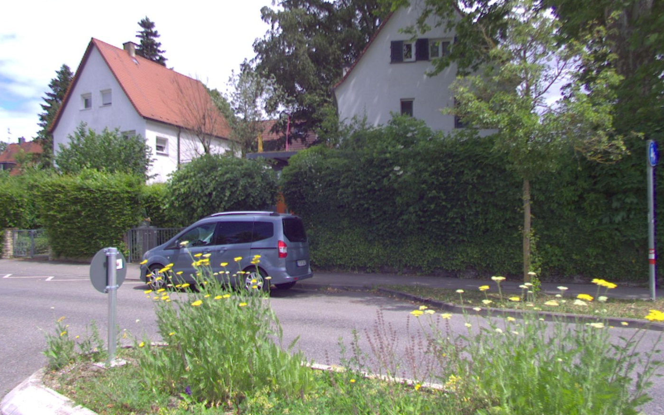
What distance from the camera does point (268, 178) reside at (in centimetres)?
1423

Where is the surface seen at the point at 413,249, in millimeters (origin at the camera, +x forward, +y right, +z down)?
(12203, 2061, 1044)

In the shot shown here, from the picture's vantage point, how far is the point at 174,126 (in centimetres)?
2725

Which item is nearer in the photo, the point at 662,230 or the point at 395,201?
the point at 662,230

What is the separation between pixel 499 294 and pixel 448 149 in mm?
3767

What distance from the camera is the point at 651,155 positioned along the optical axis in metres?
10.1

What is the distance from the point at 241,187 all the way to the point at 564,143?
330 inches

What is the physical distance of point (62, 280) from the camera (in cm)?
1316

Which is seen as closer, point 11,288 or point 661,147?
point 661,147

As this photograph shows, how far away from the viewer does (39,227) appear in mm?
20547

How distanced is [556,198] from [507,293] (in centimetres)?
281

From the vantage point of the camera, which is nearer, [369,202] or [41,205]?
[369,202]

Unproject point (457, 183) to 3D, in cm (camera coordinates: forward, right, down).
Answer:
(1156, 299, -56)

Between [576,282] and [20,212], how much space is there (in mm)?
19972

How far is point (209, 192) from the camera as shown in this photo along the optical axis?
45.2 feet

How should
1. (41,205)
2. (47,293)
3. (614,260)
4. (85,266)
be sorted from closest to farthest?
(47,293)
(614,260)
(85,266)
(41,205)

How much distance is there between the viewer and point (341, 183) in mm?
12745

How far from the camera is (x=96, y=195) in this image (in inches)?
633

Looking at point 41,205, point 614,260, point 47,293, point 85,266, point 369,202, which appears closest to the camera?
point 47,293

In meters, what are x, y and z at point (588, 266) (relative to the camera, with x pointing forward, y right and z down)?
(10.79, 5.63, 1.26)

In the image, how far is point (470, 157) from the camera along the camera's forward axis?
11562mm

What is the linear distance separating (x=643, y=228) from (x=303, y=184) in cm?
784

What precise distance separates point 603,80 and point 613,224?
4073 mm
